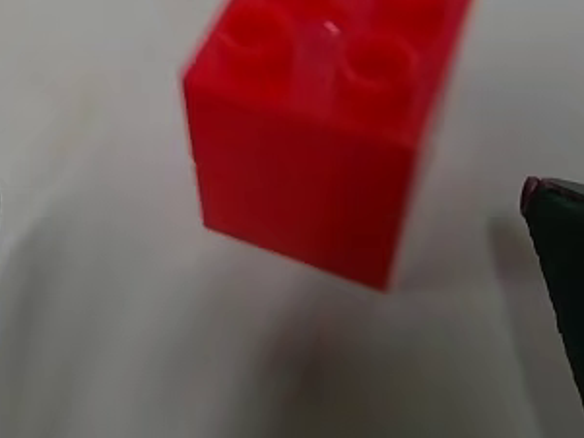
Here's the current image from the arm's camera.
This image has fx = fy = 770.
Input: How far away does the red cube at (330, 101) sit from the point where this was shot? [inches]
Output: ~3.5 inches
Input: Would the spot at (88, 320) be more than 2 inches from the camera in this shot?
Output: yes
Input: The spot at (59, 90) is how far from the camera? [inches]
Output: ~5.1 inches
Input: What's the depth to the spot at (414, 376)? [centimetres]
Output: ~10.7 centimetres
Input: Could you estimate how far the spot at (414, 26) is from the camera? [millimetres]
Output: ~95 millimetres
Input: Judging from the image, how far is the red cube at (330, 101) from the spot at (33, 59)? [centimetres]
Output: ~6.9 centimetres
